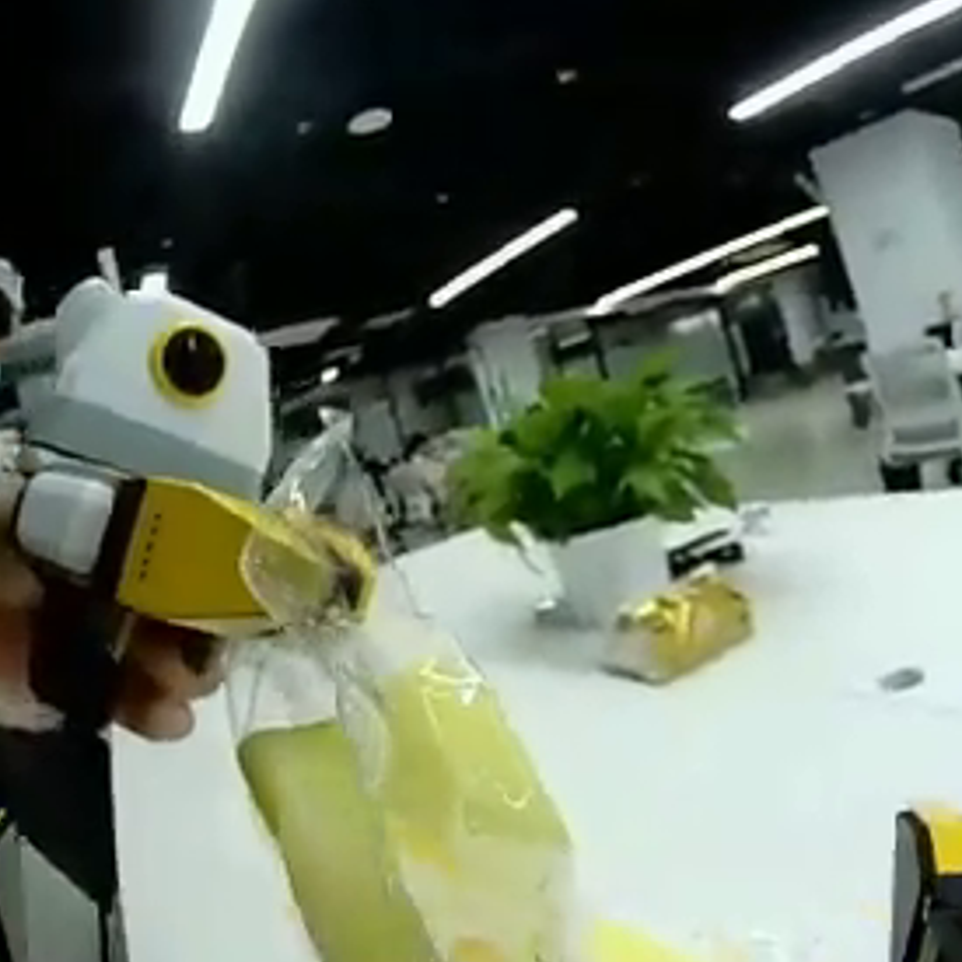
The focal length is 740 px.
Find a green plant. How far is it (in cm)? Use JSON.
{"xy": [606, 453], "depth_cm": 84.0}
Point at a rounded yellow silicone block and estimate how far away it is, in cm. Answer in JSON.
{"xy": [302, 778], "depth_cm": 10.0}
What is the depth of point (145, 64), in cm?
242.2
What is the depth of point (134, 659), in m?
0.212
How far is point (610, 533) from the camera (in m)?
0.845
